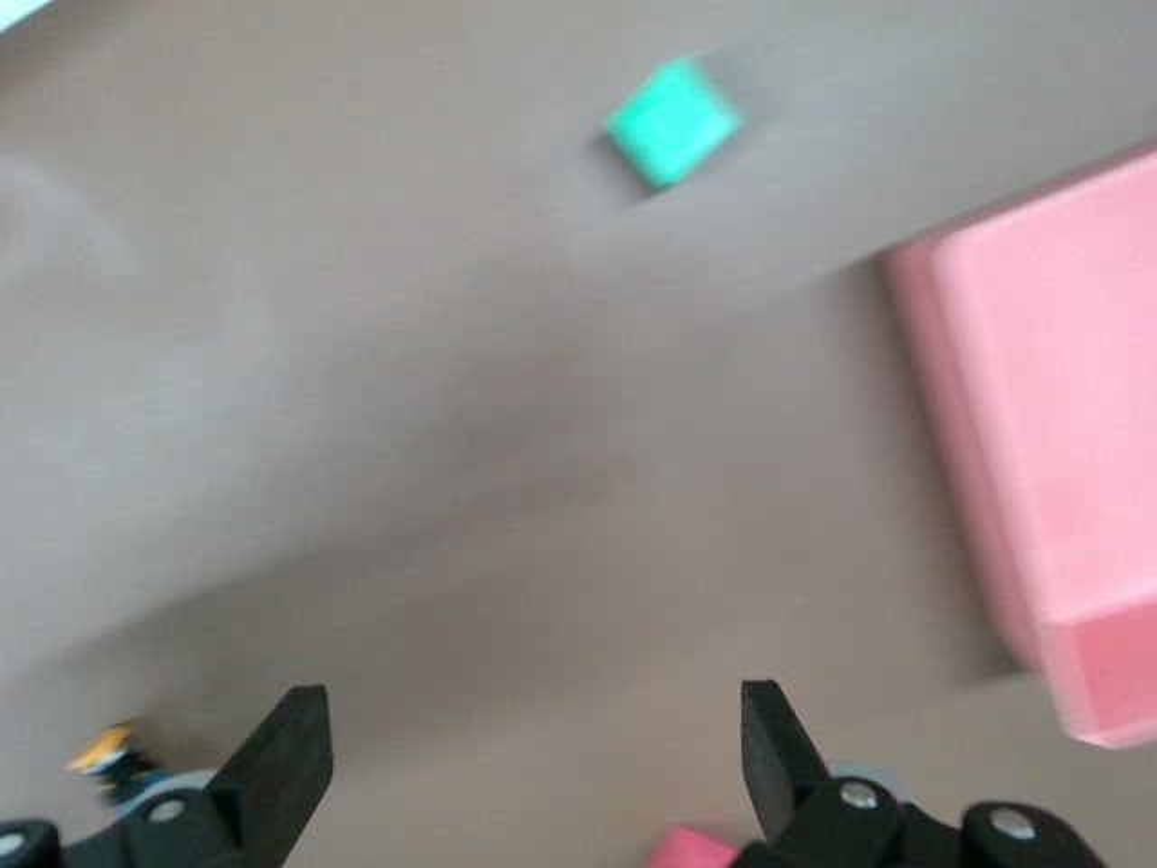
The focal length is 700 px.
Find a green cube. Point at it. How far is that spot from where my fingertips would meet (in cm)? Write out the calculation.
Where the fingertips would meet: at (536, 691), depth ≈ 16.4 cm
Green cube: at (669, 122), depth ≈ 37.8 cm
Ahead = object depth − fingertip depth = 37.8 − 16.4 = 21.4 cm
Right of the fingertips ≈ 5.8 cm
Down from the fingertips ≈ -23.0 cm
Distance = √(ahead² + right² + down²) = √(21.4² + 5.8² + (-23.0)²) = 31.9 cm
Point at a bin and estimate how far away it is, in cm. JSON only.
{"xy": [1040, 416], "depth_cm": 46.2}
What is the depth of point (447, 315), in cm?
46.7
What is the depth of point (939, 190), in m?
0.425
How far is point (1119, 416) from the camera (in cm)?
45.8
